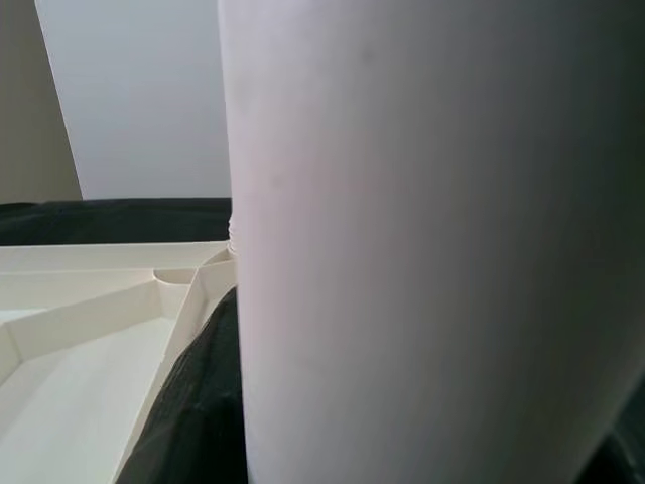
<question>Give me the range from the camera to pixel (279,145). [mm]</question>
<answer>56 millimeters.</answer>
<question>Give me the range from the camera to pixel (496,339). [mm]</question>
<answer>56 millimeters.</answer>
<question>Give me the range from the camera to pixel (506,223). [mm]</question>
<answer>51 millimeters.</answer>
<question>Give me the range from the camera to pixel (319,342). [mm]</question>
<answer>60 millimeters.</answer>
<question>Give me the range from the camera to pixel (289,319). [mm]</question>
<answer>61 millimeters.</answer>
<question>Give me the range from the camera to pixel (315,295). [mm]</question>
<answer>58 millimeters.</answer>
